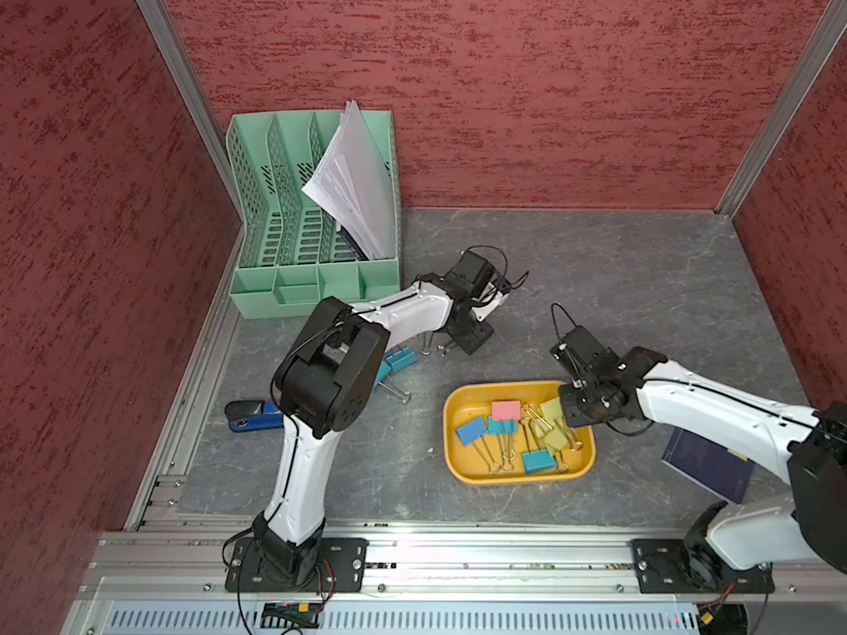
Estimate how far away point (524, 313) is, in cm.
104.8
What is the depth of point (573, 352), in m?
0.702
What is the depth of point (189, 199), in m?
1.017
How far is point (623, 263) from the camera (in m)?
1.138
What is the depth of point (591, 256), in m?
1.150
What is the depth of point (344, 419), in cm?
56.0
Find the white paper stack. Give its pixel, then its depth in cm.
(354, 174), 95.0 cm
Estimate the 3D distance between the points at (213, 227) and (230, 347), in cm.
28.9
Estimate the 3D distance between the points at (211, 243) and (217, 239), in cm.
2.3
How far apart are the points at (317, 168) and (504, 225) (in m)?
0.479
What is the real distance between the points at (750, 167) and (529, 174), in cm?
50.0
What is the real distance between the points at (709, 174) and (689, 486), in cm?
71.1
